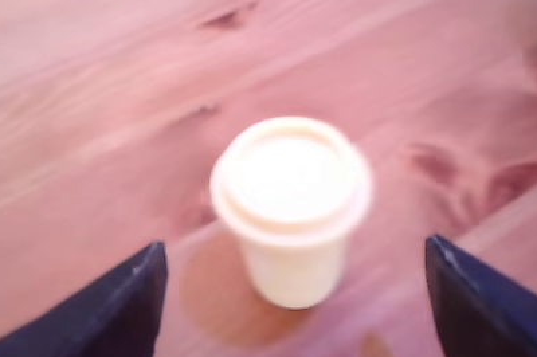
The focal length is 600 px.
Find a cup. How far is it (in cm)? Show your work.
Pixel: (289, 181)
Edge pixels: (238, 238), (370, 171)
Size in the image = √((370 - 238)² + (238 - 171)²) = 148 px
Actual size ≈ 3.4 cm
Depth = focal length × actual size / size in the image = 600 × 3.4 / 148 = 13.8 cm
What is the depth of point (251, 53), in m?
0.242
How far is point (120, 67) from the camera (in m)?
0.238
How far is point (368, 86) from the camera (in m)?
0.224
